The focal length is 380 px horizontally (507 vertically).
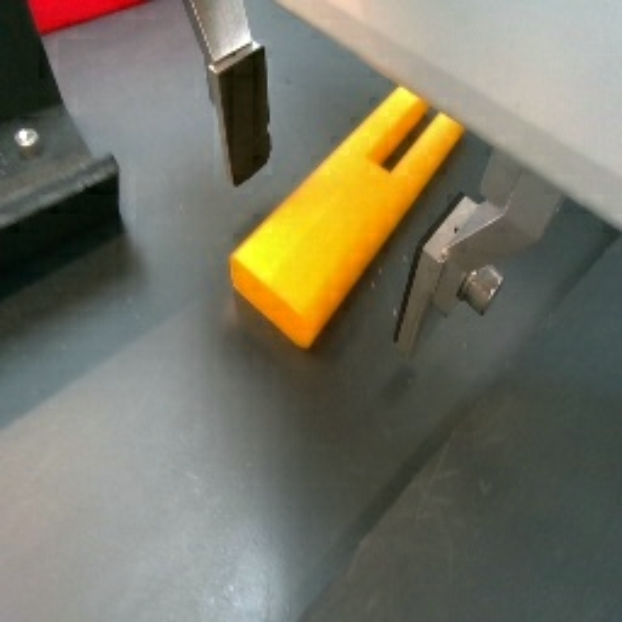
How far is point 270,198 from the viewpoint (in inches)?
7.22

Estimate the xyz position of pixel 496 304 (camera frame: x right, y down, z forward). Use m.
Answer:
(0.081, -0.002, 0.158)

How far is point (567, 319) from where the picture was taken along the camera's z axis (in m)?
0.138

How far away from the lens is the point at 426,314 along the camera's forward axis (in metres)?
0.125

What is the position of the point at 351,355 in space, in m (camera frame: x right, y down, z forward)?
(0.018, 0.013, 0.143)

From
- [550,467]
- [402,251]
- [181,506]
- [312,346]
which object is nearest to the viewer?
[550,467]

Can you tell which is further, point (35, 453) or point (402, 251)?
point (402, 251)

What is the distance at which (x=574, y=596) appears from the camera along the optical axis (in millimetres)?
71

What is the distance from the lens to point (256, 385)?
0.444 ft

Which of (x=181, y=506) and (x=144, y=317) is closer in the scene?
(x=181, y=506)

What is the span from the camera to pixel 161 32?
258mm

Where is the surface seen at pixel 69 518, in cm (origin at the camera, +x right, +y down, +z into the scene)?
(-7.0, 4.6, 11.1)

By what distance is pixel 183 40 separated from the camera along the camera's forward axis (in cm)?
25.5

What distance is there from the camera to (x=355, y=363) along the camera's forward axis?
142mm

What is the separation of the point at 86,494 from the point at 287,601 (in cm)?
6.6

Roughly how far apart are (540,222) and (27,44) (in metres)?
0.224

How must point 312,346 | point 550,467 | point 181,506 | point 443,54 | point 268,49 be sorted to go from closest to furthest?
point 443,54 < point 550,467 < point 181,506 < point 312,346 < point 268,49

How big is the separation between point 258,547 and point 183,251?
3.84 inches

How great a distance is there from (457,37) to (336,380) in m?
0.093

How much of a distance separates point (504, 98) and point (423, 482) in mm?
78

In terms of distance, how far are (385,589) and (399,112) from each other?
0.563 feet

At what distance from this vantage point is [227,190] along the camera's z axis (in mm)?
184

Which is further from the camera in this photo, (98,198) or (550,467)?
(98,198)
